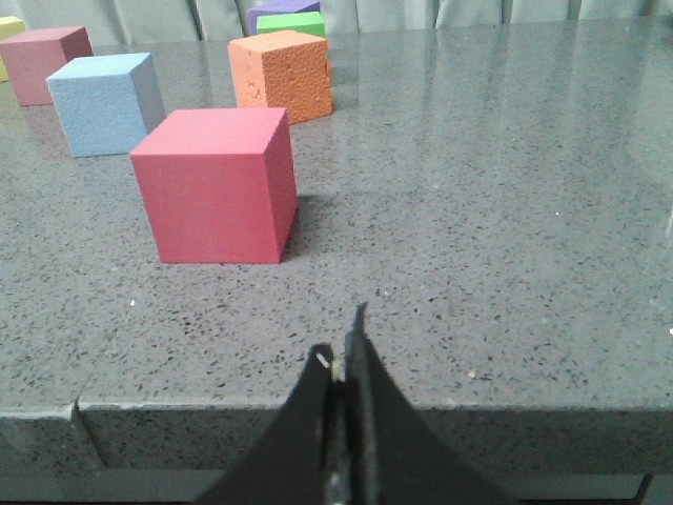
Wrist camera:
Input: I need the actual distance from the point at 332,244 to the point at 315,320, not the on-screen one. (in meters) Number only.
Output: 0.059
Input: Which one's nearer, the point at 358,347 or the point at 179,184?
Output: point at 358,347
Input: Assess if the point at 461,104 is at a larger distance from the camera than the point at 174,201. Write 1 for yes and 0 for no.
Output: 1
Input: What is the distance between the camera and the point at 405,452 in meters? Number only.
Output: 0.072
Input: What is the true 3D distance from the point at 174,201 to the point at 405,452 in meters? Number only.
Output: 0.198
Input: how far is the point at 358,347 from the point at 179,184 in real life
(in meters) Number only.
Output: 0.160
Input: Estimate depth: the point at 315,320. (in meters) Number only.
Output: 0.222
